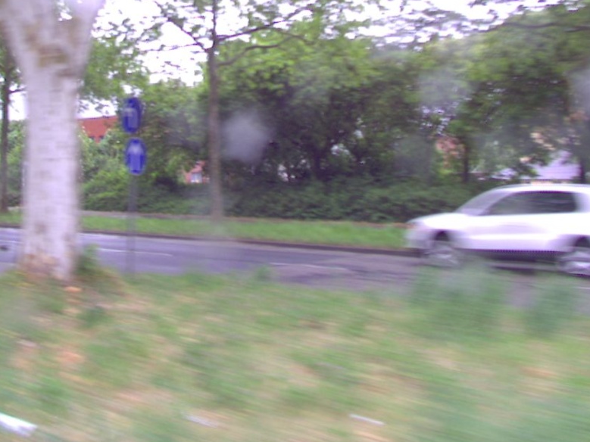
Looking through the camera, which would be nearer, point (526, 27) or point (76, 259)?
point (76, 259)

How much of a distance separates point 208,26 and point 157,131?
10834 millimetres

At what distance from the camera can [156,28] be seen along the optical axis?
24495 mm

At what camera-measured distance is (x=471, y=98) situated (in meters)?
25.2

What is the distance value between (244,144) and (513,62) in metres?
11.7

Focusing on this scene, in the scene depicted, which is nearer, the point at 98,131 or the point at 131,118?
the point at 131,118

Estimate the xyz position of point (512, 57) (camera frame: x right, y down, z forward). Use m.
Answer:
(6.00, -4.46, 21.58)

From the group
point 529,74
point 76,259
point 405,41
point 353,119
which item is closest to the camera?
point 76,259

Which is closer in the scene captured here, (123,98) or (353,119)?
(123,98)

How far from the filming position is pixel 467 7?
19.1 meters

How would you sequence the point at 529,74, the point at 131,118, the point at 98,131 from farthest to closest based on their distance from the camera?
the point at 98,131 → the point at 529,74 → the point at 131,118

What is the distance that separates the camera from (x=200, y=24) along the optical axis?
27.4m

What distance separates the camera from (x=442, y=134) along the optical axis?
29407 millimetres

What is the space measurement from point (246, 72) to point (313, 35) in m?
2.98

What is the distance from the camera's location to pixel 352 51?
79.9 ft

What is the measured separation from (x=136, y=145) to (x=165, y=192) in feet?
93.1

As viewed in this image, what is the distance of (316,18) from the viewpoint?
2332 centimetres

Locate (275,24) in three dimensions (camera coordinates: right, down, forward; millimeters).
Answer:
(-631, -5874, 22943)

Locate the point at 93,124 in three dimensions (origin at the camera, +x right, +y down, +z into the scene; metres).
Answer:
(-15.57, -7.24, 56.70)

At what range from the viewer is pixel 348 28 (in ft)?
80.9

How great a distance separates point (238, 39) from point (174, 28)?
2.59 meters

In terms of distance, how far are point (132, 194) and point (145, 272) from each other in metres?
1.41

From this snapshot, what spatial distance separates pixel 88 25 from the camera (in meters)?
8.93
